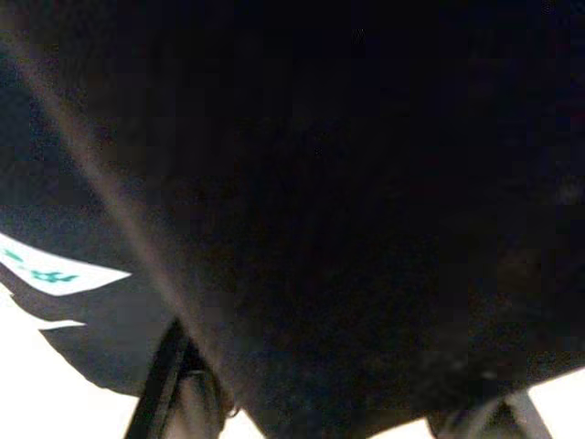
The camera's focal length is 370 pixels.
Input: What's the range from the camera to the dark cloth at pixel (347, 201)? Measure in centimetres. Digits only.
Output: 6.7
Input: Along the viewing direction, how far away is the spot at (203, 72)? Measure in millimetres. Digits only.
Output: 66
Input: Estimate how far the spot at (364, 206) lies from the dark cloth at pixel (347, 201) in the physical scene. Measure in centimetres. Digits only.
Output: 0.3
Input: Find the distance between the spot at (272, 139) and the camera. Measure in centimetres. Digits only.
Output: 6.8
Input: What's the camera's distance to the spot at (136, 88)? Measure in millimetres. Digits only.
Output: 68
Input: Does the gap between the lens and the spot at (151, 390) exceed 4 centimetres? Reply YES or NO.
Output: YES
